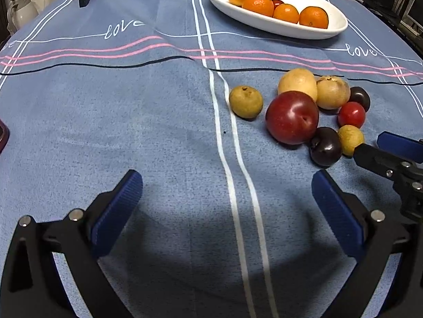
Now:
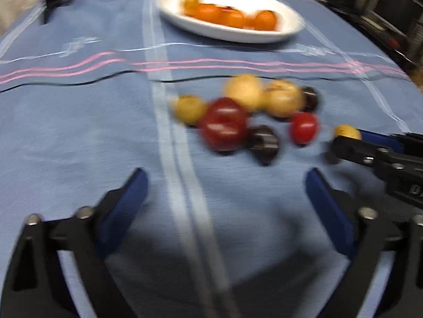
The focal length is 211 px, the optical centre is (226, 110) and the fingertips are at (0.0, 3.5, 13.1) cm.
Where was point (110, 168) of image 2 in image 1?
[157, 156]
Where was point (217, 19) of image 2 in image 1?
[267, 11]
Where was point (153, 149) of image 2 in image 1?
[204, 139]
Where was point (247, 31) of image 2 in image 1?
[296, 25]
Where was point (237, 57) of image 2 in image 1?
[286, 51]
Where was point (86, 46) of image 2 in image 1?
[131, 29]
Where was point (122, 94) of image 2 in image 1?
[171, 80]
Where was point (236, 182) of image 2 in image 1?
[288, 178]
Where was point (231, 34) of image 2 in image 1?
[281, 27]
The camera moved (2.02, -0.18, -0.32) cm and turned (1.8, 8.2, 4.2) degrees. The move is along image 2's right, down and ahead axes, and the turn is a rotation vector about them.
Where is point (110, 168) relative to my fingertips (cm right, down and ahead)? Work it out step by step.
Same point in image 1: (157, 156)
Lens distortion: too large to triangulate
Depth by eye ≈ 13.4 cm
Right of the camera ≈ -8.5 cm
Down from the camera ≈ 4.2 cm
From the fingertips = (right, down, depth) − fingertips = (-8.5, 4.2, 13.4) − (0.0, 3.5, 13.1) = (-8.5, 0.7, 0.3) cm
Between the fingers? no
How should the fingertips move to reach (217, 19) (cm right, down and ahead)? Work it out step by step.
Same point in image 1: (267, 11)
Lens distortion: too large to triangulate
Depth by eye ≈ 27.3 cm
Right of the camera ≈ -1.2 cm
Down from the camera ≈ -12.7 cm
From the fingertips = (right, down, depth) − fingertips = (-1.2, -12.7, 27.3) − (0.0, 3.5, 13.1) = (-1.2, -16.2, 14.2) cm
Between the fingers? no
